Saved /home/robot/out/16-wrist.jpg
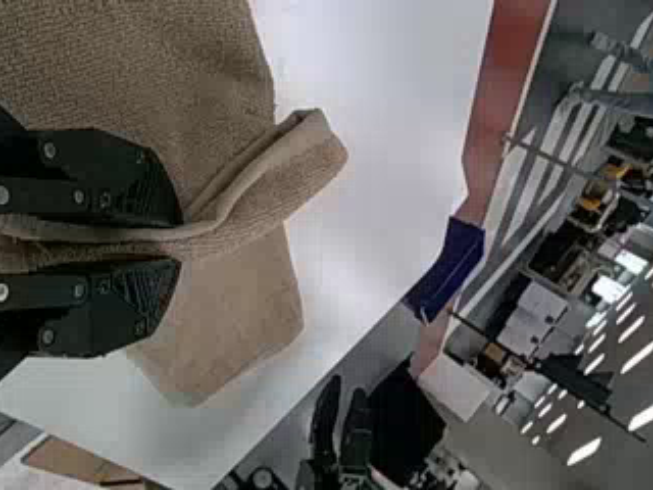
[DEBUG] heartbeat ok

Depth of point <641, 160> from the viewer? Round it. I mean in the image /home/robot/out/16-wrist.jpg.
Measured from the camera, point <641, 160> is 6.5 meters away.
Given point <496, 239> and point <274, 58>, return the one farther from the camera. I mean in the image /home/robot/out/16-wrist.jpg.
Between point <274, 58> and point <496, 239>, the one that lies farther from the camera is point <496, 239>.
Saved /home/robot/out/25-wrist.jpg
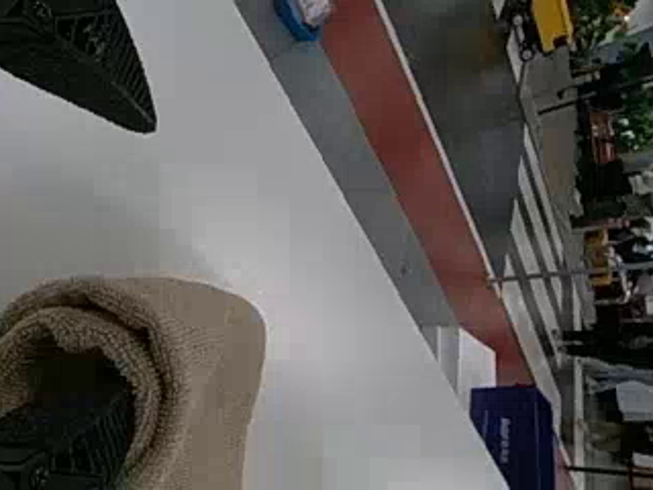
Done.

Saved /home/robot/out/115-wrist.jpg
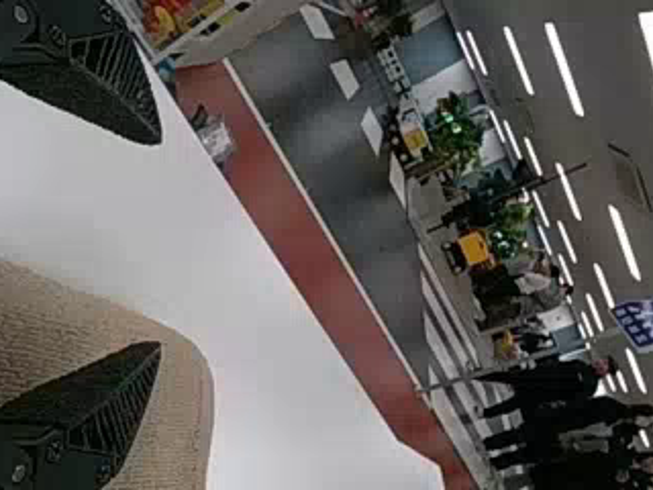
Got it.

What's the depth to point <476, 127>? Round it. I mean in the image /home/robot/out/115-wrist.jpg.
The depth at point <476, 127> is 8.2 meters.
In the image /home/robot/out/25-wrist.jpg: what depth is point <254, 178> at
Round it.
The depth of point <254, 178> is 0.4 meters.
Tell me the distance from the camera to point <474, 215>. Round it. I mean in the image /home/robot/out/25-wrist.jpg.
Measured from the camera, point <474, 215> is 3.5 meters away.
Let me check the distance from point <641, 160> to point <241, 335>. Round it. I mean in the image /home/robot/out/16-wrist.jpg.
Going straight from point <641, 160> to point <241, 335> covers 7.9 meters.
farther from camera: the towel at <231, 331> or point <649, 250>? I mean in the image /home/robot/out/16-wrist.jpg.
Given the towel at <231, 331> and point <649, 250>, the farther one from the lens is point <649, 250>.
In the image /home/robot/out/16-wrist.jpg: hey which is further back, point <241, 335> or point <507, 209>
Given point <241, 335> and point <507, 209>, the farther one from the lens is point <507, 209>.
